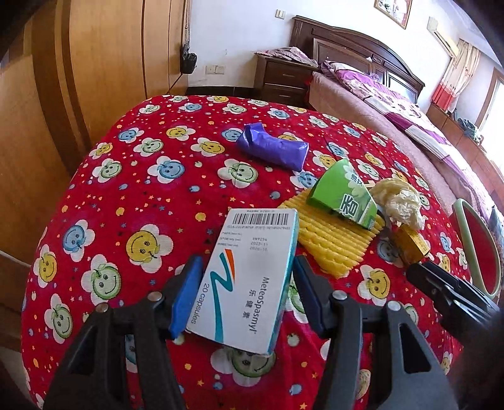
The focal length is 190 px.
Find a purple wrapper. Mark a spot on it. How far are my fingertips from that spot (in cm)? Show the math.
Where the fingertips would meet: pixel (249, 259), depth: about 13.1 cm
Purple wrapper: pixel (289, 154), depth: about 19.3 cm
Ahead = object depth - fingertip depth = 19.3 - 13.1 = 6.2 cm
Right of the fingertips: about 4.2 cm
Down from the fingertips: about -9.1 cm
Straight-line distance = sqrt(ahead^2 + right^2 + down^2) = sqrt(6.2^2 + 4.2^2 + (-9.1)^2) = 11.8 cm
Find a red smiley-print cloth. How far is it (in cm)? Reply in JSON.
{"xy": [161, 175], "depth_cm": 17.7}
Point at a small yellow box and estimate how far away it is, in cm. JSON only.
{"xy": [413, 248], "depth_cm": 13.2}
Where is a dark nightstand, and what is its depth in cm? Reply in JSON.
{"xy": [280, 80], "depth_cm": 131.7}
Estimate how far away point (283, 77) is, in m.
1.30
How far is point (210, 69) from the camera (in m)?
1.43
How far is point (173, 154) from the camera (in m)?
0.20
